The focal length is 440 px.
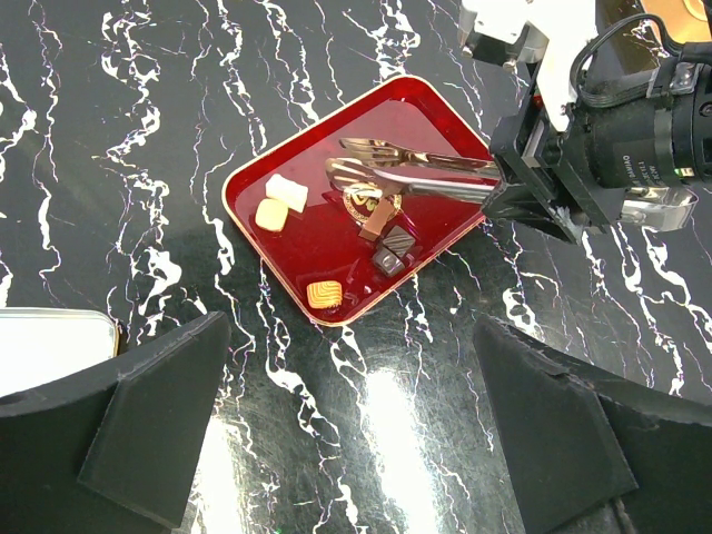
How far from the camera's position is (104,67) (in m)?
0.42

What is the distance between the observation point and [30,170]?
0.38 meters

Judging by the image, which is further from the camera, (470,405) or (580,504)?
(470,405)

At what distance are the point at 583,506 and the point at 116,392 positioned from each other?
91 millimetres

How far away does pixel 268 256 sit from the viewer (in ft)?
1.23

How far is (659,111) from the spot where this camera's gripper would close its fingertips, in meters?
0.17

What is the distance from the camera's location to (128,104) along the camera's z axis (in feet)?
1.34

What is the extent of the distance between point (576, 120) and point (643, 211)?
97mm

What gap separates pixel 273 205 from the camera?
38.1 cm

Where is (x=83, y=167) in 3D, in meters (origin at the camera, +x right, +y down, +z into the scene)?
(-0.245, -0.093, 0.384)

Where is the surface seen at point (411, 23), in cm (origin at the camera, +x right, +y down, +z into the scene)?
(6.0, -27.6, 48.0)

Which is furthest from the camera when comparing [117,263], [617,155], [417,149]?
[417,149]

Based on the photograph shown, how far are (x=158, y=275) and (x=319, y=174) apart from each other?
169 millimetres

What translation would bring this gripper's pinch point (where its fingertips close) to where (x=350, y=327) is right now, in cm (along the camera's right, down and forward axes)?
(-0.4, 2.9, 22.4)

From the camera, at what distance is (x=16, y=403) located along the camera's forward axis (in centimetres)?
6.8

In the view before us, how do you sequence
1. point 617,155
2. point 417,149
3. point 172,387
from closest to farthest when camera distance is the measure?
point 172,387, point 617,155, point 417,149

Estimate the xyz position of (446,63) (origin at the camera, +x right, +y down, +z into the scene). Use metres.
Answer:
(0.097, -0.226, 0.470)

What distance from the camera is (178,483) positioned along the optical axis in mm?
109

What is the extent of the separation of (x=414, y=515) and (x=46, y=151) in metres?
0.44

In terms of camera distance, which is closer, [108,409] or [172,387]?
[108,409]

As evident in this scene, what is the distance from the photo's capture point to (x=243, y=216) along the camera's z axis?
385mm

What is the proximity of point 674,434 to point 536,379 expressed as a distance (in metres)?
0.04

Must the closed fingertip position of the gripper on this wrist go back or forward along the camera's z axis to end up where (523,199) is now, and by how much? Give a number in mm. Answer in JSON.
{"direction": "forward", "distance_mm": 129}

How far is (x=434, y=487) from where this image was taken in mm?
344

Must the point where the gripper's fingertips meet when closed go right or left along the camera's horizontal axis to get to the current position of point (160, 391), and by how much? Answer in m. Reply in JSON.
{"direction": "left", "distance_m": 0.043}

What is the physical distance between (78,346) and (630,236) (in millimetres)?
513

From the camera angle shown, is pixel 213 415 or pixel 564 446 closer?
pixel 564 446
